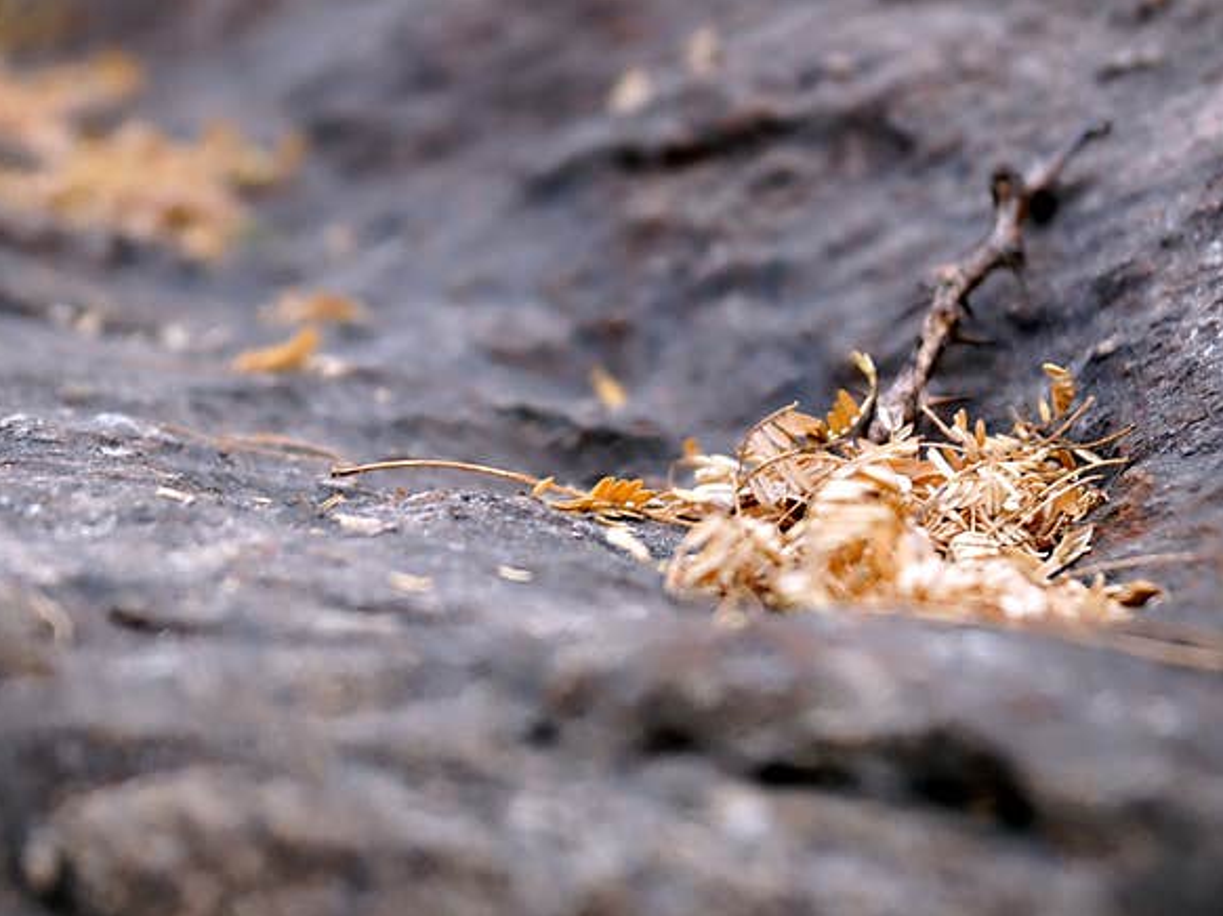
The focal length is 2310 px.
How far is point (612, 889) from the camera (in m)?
0.254
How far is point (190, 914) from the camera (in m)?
0.258
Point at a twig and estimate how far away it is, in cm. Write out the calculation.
Position in the image: (969, 278)
Edge pixels: (873, 433), (1104, 122)
Size in pixels = sqrt((1104 - 873)^2 + (433 - 122)^2) = 387 px
True size ≈ 6.5 cm
Distance from the camera = focal length * true size / size in pixels = 2310 * 6.5 / 387 = 38.8 cm
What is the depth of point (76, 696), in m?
0.271
